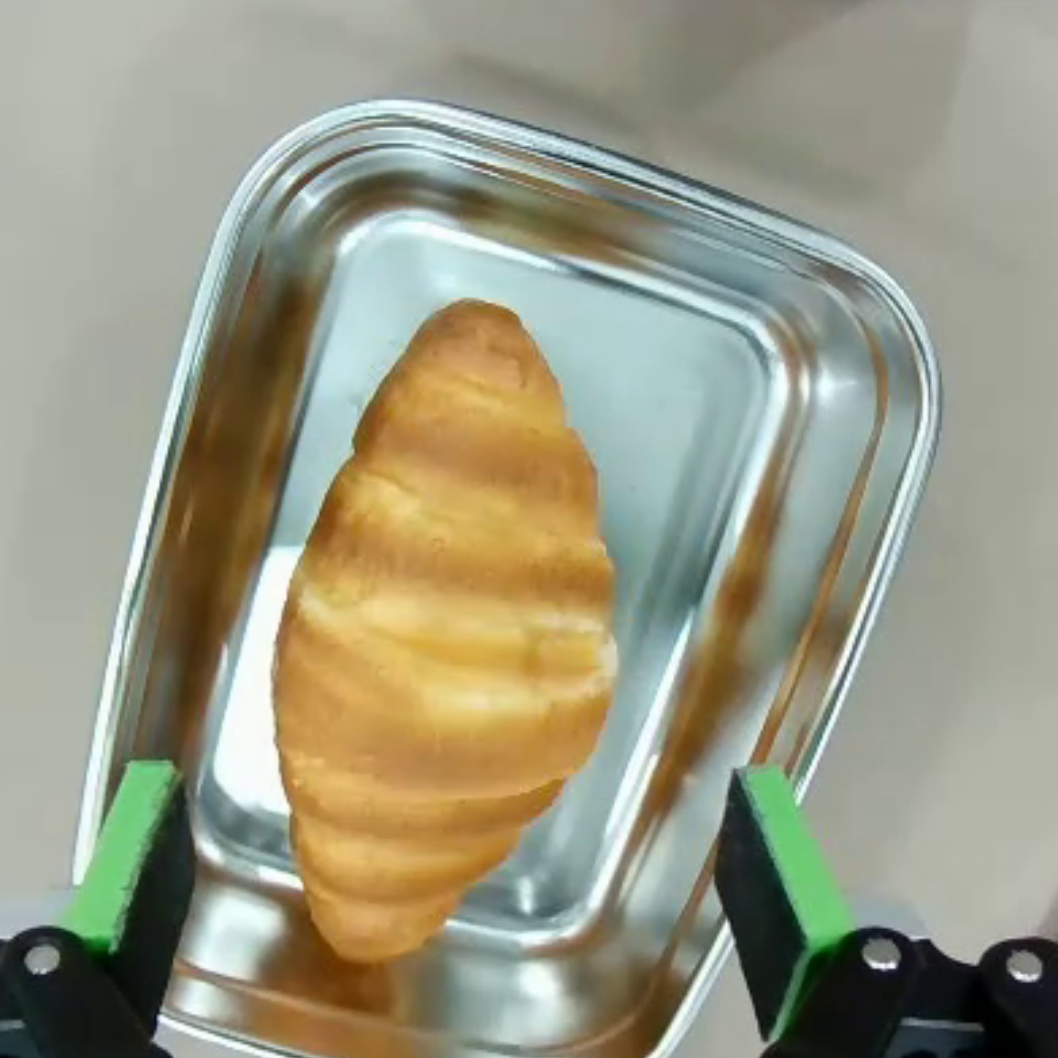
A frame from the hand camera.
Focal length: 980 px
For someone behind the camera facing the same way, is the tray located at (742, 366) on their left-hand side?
no
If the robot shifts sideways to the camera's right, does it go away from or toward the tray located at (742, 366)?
toward
